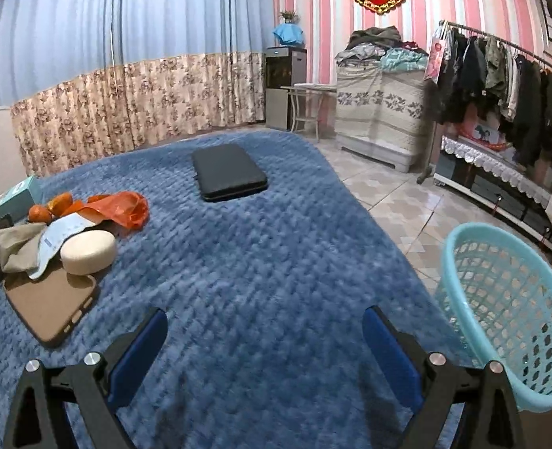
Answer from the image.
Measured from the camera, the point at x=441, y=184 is 164.5 cm away.
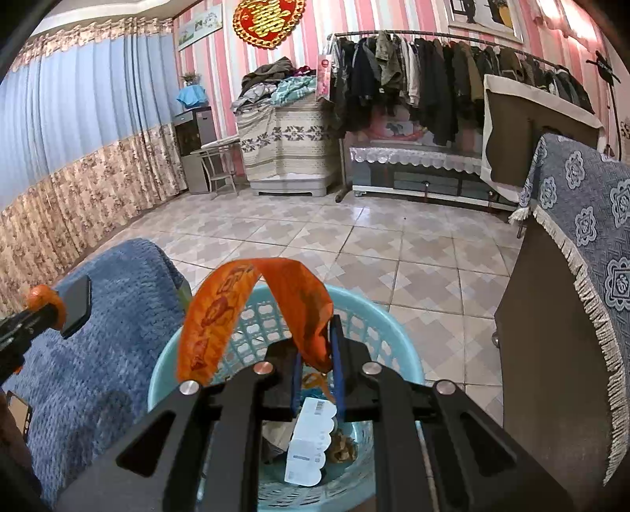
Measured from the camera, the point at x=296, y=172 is 189.6 cm away.
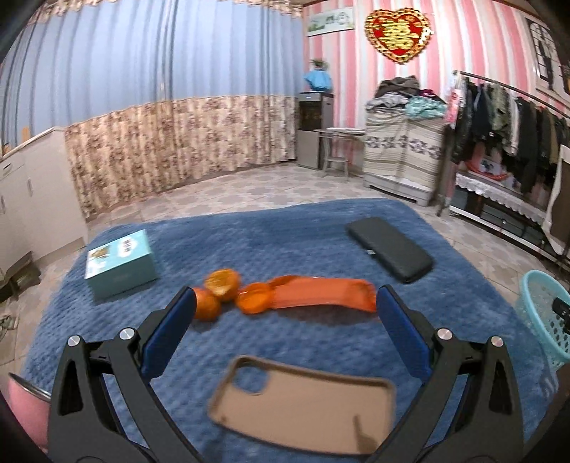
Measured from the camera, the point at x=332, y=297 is 22.1 cm away.
